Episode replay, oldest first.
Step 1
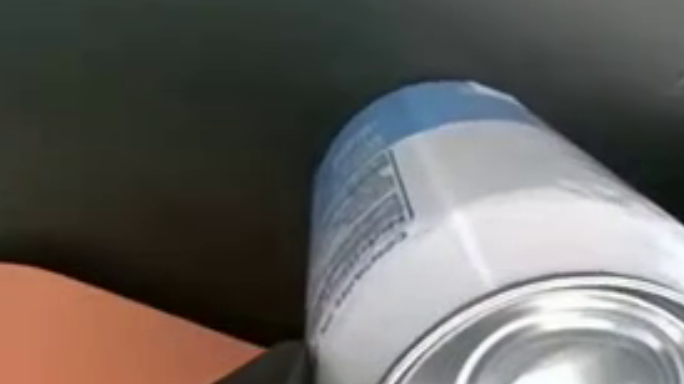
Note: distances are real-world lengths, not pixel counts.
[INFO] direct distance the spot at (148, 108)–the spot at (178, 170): 1.6 cm.
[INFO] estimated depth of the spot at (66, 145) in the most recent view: 20.2 cm.
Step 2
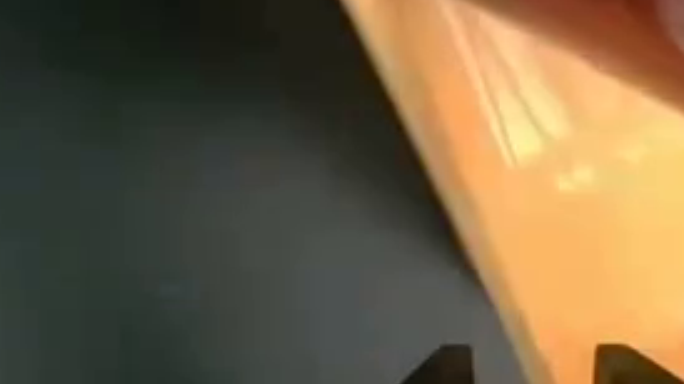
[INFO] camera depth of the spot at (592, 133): 15.4 cm.
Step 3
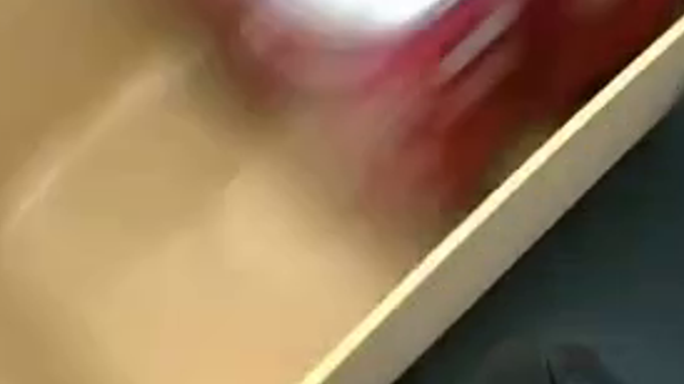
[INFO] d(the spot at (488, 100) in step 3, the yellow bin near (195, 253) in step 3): 12.7 cm.
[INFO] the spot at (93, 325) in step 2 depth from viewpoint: 14.4 cm.
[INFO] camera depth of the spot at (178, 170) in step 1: 20.4 cm.
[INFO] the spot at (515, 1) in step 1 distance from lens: 19.1 cm.
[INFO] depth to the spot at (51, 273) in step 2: 14.0 cm.
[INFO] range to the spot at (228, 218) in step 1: 20.7 cm.
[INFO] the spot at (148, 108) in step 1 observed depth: 19.9 cm.
